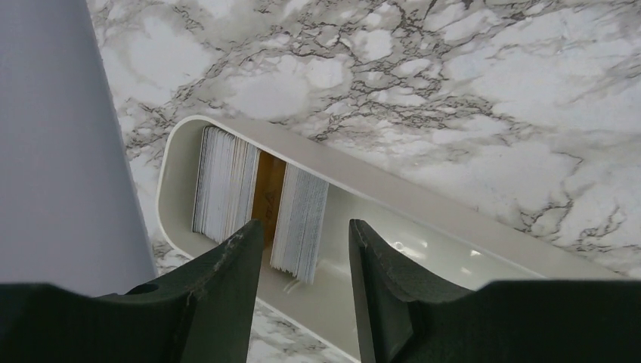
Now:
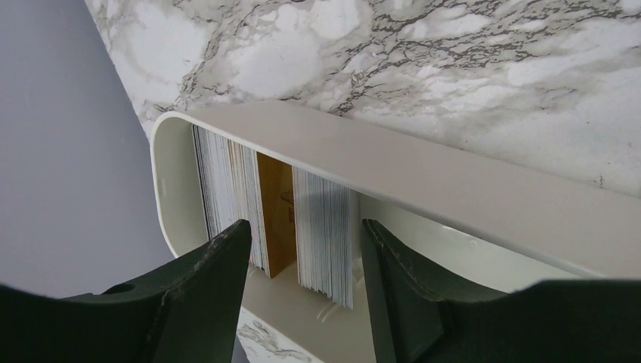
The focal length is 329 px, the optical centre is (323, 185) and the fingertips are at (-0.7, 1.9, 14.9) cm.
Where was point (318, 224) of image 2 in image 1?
[297, 218]
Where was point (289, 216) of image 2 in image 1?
[266, 212]
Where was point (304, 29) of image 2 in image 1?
[299, 76]
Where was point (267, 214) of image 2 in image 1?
[255, 207]
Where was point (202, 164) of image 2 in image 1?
[204, 160]
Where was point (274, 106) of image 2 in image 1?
[266, 125]
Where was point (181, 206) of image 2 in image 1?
[176, 192]
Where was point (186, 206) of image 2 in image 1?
[179, 193]
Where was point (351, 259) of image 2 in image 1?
[318, 247]
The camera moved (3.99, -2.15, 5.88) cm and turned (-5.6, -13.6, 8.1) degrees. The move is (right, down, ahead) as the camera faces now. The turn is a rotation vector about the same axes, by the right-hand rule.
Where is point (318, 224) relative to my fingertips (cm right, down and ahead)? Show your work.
Same point in image 1: (297, 218)
Lens distortion: small
With the camera's turn undone = (297, 218) rotated by (5.6, 13.6, -8.1) degrees = (378, 184)
Parallax in x = 378 - 318 = 60 px
Pixels from centre = 378 - 323 = 55 px
Depth = (focal length * move right - pixels from centre * move ahead) / parallax = (329 * 3.99 - 55 * 5.88) / 60 = (1312.71 - 323.4) / 60 = 989.31 / 60 = 16.5 cm
Right of the camera = (x - centre x) * depth / focal length = (318 - 323) * 16.5 / 329 = -0.3 cm
Down from the camera = (y - centre y) * depth / focal length = (224 - 185) * 16.5 / 329 = 2.0 cm
Offset = (right, down, depth) - fingertips = (-0.3, 2.0, 16.5) - (-0.7, 1.9, 14.9) = (0.4, 0.1, 1.6) cm
Would closing now pinch that exact spot? maybe
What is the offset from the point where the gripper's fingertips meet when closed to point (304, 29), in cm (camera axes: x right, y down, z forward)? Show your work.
Same point in image 1: (299, 76)
Lens distortion: small
With the camera's turn undone = (299, 76) rotated by (5.6, 13.6, -8.1) degrees = (360, 37)
Parallax in x = 360 - 304 = 56 px
Pixels from centre = 360 - 323 = 37 px
Depth = (focal length * move right - pixels from centre * move ahead) / parallax = (329 * 3.99 - 37 * 5.88) / 56 = (1312.71 - 217.56) / 56 = 1095.15 / 56 = 19.6 cm
Right of the camera = (x - centre x) * depth / focal length = (304 - 323) * 19.6 / 329 = -1.1 cm
Down from the camera = (y - centre y) * depth / focal length = (29 - 185) * 19.6 / 329 = -9.3 cm
Offset = (right, down, depth) - fingertips = (-1.1, -9.3, 19.6) - (-0.7, 1.9, 14.9) = (-0.4, -11.2, 4.7) cm
Would closing now pinch that exact spot? no
